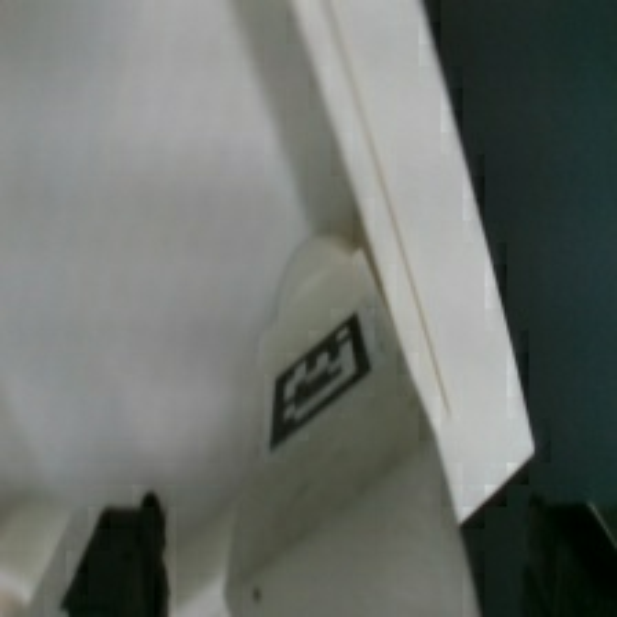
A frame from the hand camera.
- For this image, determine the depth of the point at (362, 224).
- I'd say 12.4 cm.
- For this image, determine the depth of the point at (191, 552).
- I'd say 15.7 cm.
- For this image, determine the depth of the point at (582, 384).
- I'd say 16.4 cm.
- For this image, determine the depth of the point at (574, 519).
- I'd say 7.7 cm.
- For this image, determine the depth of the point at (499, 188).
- I'd say 15.1 cm.
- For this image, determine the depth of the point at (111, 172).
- I'd say 14.1 cm.
